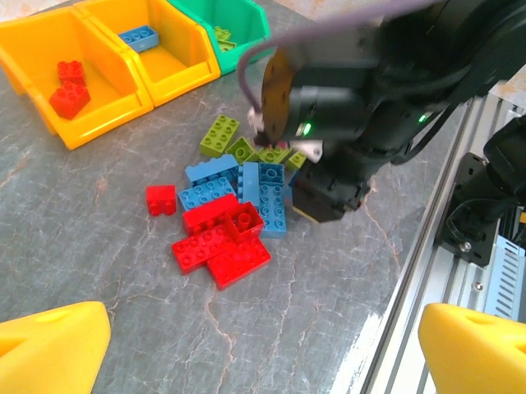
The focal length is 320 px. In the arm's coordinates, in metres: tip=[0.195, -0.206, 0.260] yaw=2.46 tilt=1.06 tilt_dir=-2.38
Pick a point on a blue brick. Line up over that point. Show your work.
Blue brick: pixel (192, 197)
Going straight down, the gripper lands at: (212, 383)
Offset right in the image ~ -0.038 m
Offset up in the image ~ 0.189 m
Image right, in the arm's axes = (cos(yaw), sin(yaw)) = (cos(2.46), sin(2.46)) = (-0.777, 0.630)
Image up, in the arm's axes = (-sin(yaw), cos(yaw)) = (-0.630, -0.777)
Move = offset right * image right + offset up * image up = -0.038 * (-0.777, 0.630) + 0.189 * (-0.630, -0.777) = (-0.090, -0.171) m
New position = tip + move = (0.195, -0.206) + (-0.090, -0.171) = (0.105, -0.377) m
Distance to move = sqrt((-0.090)**2 + (-0.171)**2) = 0.193 m
Already lined up (within 0.02 m)? 0.193 >= 0.02, so no
